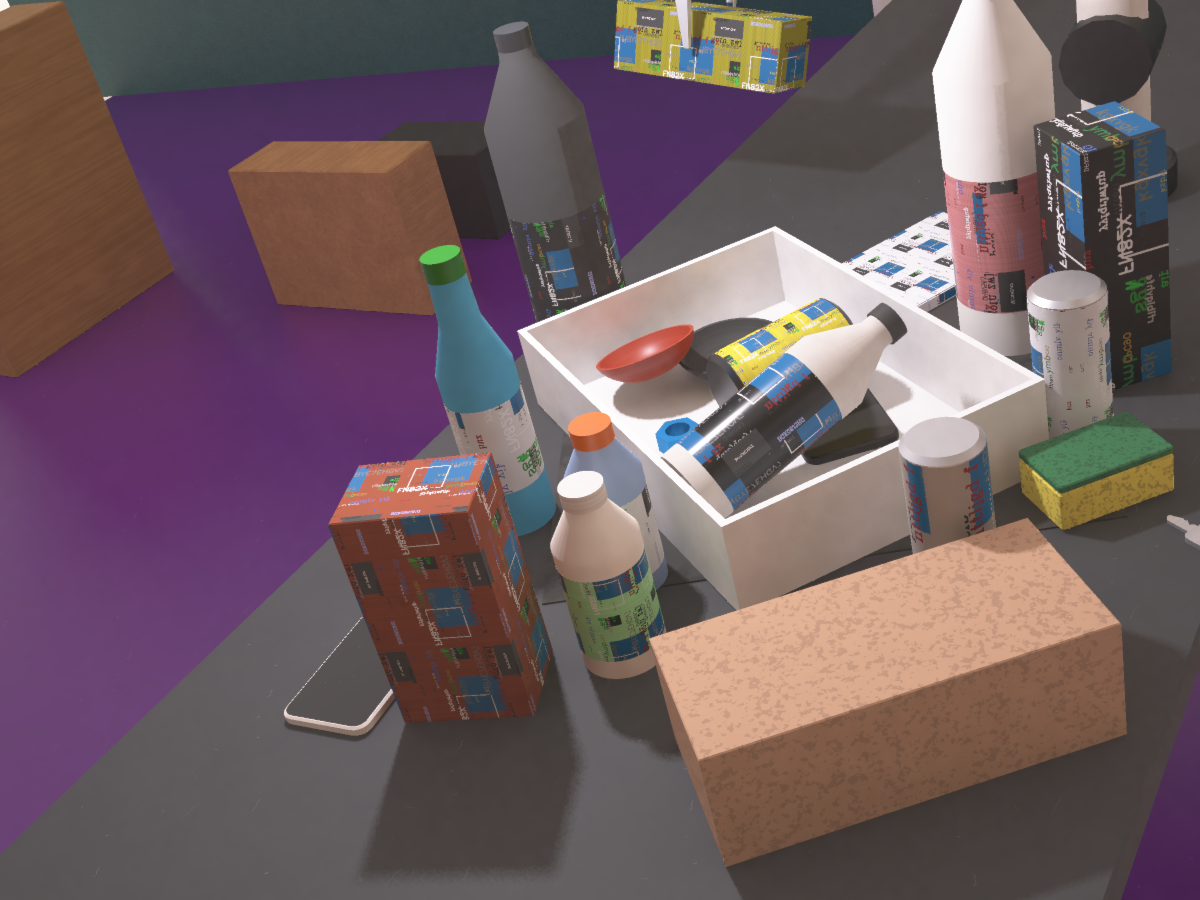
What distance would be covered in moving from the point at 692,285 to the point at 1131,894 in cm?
96.6

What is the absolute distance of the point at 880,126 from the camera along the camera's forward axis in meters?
1.701

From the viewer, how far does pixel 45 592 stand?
9.469 feet

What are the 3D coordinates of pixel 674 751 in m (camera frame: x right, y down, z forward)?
(0.046, 0.187, 0.920)

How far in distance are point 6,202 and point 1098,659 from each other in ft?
11.399

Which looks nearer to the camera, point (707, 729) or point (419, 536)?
point (707, 729)

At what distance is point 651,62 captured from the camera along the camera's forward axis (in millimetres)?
1533

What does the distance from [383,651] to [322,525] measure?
76.44 inches

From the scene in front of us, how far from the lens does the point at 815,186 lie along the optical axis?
1599 millimetres

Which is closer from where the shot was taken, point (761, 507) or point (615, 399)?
point (761, 507)

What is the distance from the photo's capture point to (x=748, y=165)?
5.546ft

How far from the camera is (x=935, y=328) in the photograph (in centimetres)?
114.1

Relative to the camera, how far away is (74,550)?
2.998m

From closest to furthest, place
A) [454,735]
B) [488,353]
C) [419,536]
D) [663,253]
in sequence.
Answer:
[419,536], [454,735], [488,353], [663,253]

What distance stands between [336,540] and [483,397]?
21.1 centimetres

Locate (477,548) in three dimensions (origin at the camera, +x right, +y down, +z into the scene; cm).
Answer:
(-7.5, 6.0, 90.5)

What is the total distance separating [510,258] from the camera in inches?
147.57
